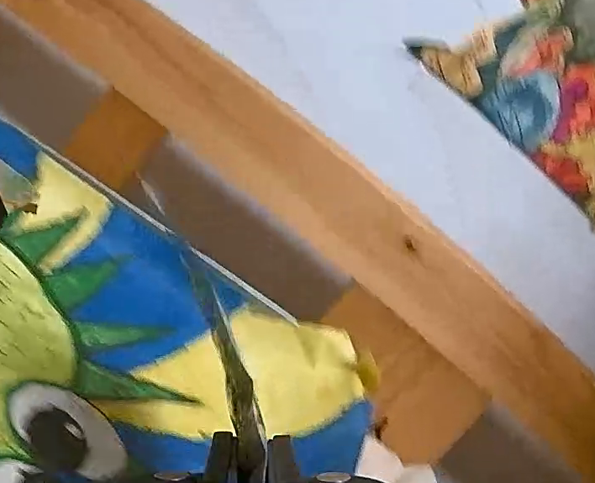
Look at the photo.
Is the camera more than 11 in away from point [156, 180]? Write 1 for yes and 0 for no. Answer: 1
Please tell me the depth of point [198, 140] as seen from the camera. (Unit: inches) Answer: 14.4 in
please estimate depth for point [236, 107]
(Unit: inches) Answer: 14.3 in
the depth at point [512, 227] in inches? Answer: 17.0 in
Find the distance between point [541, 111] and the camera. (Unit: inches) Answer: 16.8 in
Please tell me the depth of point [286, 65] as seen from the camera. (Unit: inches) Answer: 16.9 in
